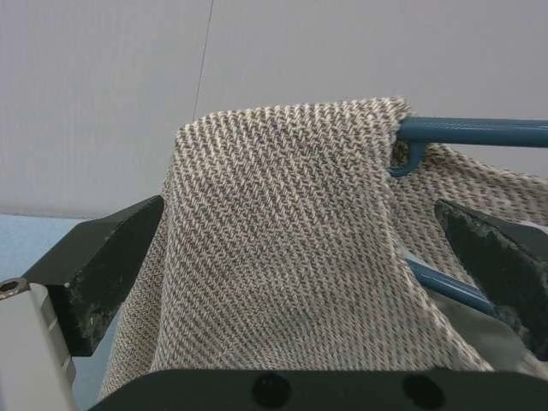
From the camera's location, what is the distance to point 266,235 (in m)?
0.150

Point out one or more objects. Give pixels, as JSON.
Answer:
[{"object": "draped shoulder", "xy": [282, 232]}]

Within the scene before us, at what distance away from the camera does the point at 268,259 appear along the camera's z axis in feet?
0.502
